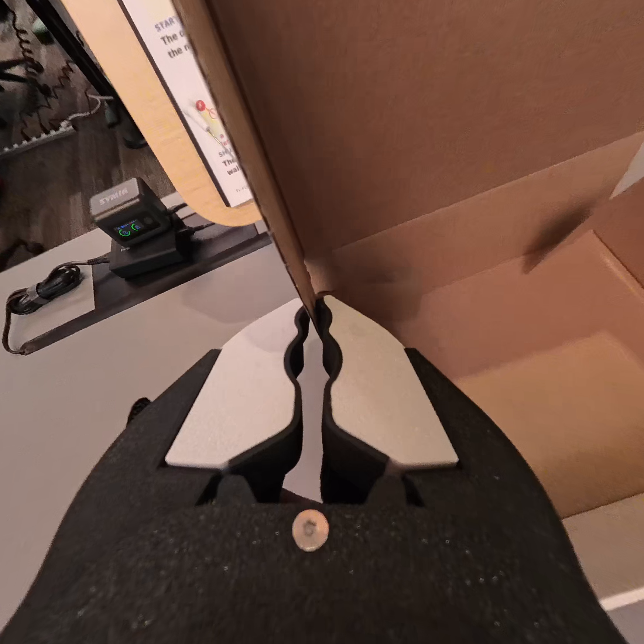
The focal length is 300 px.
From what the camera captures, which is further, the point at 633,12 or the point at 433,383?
the point at 633,12

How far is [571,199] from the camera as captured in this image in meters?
0.27

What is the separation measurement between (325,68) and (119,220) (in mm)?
358

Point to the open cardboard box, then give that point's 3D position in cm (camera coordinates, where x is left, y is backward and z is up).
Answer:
[559,410], at (-20.6, -26.3, -7.6)

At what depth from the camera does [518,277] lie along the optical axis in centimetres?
31.6

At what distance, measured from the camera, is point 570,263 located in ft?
1.02

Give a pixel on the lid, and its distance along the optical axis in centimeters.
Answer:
(440, 103), 15.3 centimeters

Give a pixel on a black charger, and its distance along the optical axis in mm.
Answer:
(133, 229), 387 mm

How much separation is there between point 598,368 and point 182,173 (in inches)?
15.62

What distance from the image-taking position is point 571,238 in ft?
1.00

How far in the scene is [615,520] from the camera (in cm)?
21.0

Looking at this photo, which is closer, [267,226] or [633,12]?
[267,226]

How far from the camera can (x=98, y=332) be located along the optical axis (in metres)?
0.40

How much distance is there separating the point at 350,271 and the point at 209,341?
20.6cm

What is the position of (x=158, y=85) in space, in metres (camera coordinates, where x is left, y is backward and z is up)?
(0.118, -0.211, 0.169)

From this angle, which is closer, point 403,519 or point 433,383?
point 403,519

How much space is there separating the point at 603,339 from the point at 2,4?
8.155 feet

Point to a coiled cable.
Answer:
[41, 291]

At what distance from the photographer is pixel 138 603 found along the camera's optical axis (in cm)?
4.1

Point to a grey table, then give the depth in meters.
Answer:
[37, 429], 0.359 meters

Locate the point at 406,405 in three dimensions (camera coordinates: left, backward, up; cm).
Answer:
(-2.1, -7.6, -2.1)

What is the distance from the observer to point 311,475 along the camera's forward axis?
0.950 ft
